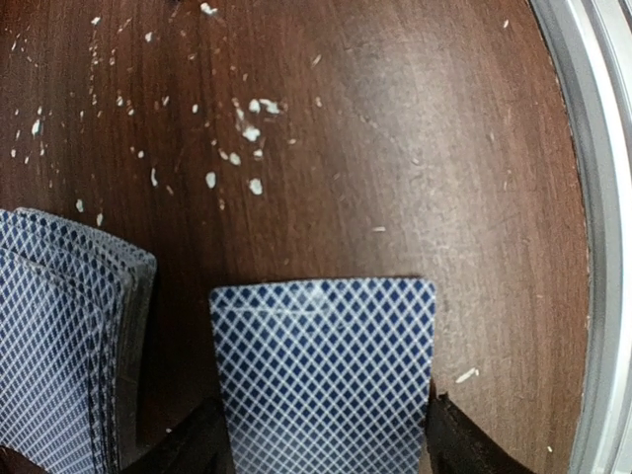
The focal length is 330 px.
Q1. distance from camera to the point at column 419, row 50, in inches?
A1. Roughly 3.3 inches.

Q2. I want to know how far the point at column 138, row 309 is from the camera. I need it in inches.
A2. I'd estimate 3.0 inches.

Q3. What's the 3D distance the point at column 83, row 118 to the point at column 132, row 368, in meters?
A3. I get 0.082 meters.

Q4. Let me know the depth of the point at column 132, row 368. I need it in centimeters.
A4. That's 7.8 centimeters.

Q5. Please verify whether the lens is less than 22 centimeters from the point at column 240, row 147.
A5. yes

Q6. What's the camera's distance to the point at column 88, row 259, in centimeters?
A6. Looks like 7.0 centimeters.

